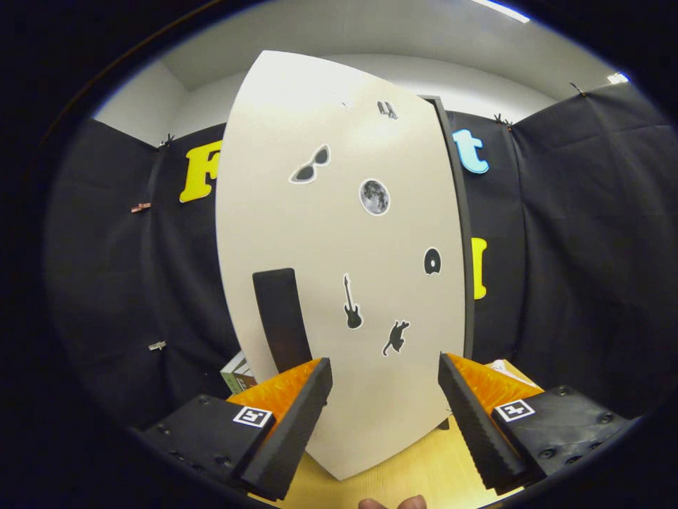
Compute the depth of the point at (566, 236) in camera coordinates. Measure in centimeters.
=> 54.3 centimetres
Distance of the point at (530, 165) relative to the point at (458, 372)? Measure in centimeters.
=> 104.8 centimetres
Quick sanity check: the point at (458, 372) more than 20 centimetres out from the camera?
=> No
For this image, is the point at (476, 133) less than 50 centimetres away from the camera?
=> No
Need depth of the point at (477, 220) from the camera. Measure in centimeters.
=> 77.0 centimetres
